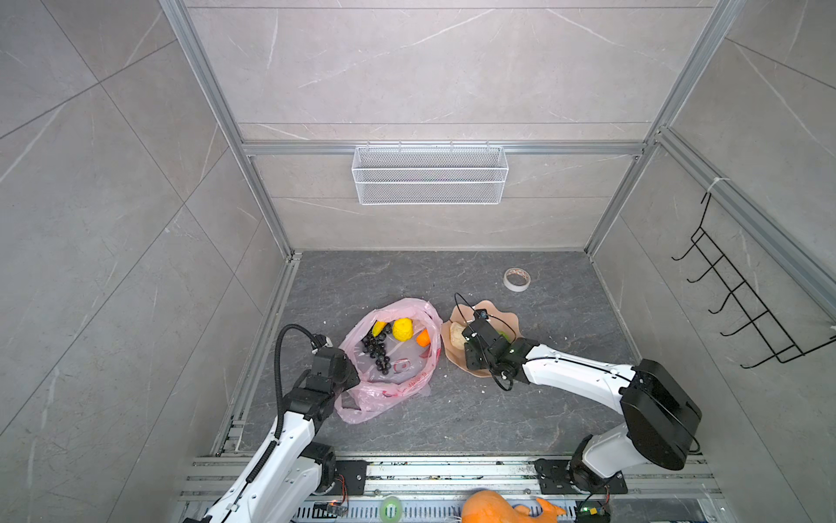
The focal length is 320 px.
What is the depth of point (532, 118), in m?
0.879
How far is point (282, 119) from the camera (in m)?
0.881
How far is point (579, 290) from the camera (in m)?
1.116
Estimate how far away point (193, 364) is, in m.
0.759
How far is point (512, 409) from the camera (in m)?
0.856
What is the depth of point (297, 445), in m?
0.531
